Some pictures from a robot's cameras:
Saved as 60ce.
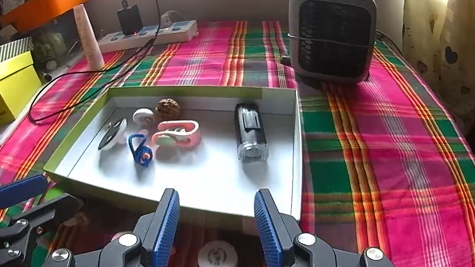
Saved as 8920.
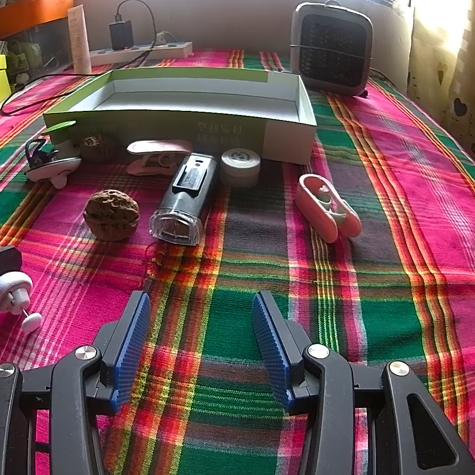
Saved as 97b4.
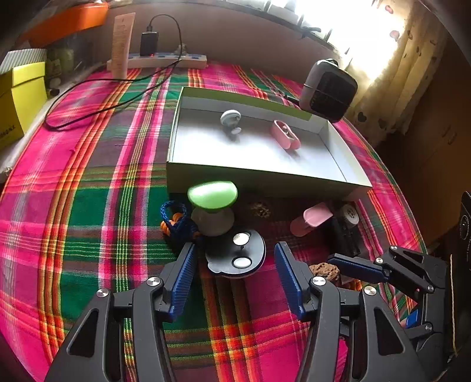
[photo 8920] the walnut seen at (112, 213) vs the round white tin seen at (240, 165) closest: the walnut
